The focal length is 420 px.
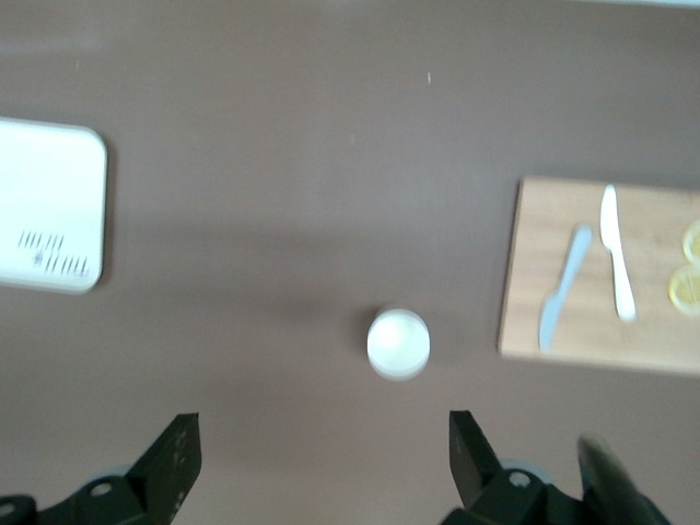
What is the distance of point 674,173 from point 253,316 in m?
0.602

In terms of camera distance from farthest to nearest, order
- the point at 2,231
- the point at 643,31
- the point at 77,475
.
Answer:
the point at 77,475 > the point at 2,231 > the point at 643,31

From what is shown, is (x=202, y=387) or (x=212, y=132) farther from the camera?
(x=202, y=387)

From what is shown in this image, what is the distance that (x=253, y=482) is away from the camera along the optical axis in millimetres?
625

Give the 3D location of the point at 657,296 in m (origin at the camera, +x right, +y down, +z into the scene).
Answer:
(0.413, 0.044, 0.567)

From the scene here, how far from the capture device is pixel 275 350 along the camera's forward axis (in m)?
0.602

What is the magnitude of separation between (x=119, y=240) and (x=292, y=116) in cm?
29.8

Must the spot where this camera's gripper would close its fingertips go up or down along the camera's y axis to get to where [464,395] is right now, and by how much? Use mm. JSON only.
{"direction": "down", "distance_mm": 127}

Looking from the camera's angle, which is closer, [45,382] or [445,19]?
[445,19]

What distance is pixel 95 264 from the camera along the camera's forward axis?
591 millimetres

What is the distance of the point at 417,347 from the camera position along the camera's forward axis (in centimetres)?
52.0

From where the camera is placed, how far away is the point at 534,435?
60.3cm

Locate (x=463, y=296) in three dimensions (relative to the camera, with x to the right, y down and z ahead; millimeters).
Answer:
(153, 45, 586)

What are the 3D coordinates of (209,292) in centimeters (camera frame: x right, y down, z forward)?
(-20.2, 4.0, 59.6)

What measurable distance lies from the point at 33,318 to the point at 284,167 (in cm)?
42.9

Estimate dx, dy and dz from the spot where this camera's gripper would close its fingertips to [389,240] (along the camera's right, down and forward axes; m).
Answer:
(0.062, -0.093, 0.417)

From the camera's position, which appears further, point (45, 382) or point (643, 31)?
point (45, 382)

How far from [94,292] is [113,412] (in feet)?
0.595

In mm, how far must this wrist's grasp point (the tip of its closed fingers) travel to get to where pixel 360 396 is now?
461

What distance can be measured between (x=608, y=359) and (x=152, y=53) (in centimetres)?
74.7

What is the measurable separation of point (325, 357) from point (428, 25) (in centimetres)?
46.7

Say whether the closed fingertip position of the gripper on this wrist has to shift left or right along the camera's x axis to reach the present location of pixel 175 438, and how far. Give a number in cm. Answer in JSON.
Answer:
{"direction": "left", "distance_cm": 4.4}

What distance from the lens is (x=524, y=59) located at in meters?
0.548

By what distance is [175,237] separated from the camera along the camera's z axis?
1.934 ft

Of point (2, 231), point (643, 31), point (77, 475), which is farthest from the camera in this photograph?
point (77, 475)

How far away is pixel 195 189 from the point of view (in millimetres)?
581

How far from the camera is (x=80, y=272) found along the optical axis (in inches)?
23.33
